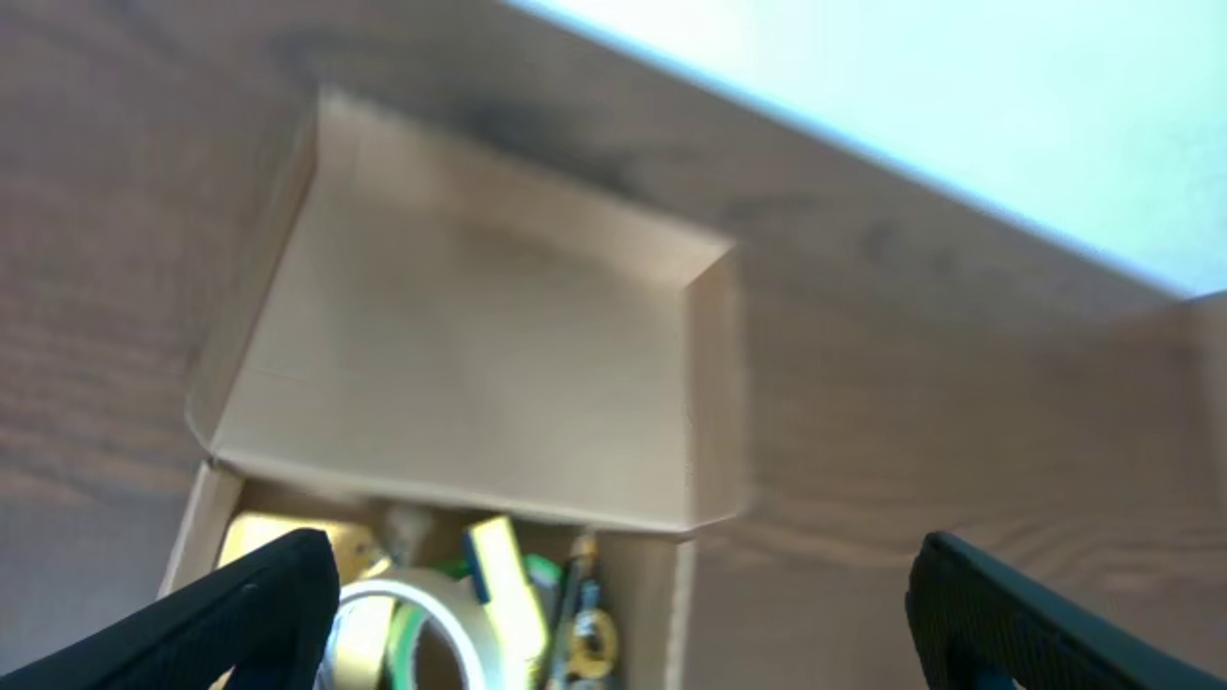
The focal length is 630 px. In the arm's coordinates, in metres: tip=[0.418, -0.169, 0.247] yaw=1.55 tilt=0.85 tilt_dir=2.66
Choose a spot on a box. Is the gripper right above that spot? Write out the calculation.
Box: at (470, 355)
Where the gripper would land: (384, 534)
Error right in the picture ≈ 0.014 m
Error up in the picture ≈ 0.073 m
Picture right, in the arm's axes = (cos(yaw), sin(yaw)) = (cos(1.55), sin(1.55)) = (0.021, 1.000)
Picture up, in the arm's axes = (-sin(yaw), cos(yaw)) = (-1.000, 0.021)
Move = error right · picture right + error up · picture up = 0.014 · (0.021, 1.000) + 0.073 · (-1.000, 0.021) = (-0.073, 0.016) m
New position = tip + move = (0.418, -0.169) + (-0.073, 0.016) = (0.345, -0.153) m
Length of the move = √((-0.073)² + 0.016²) = 0.075 m
Lined up (within 0.02 m)? 0.075 ≥ 0.02, so no
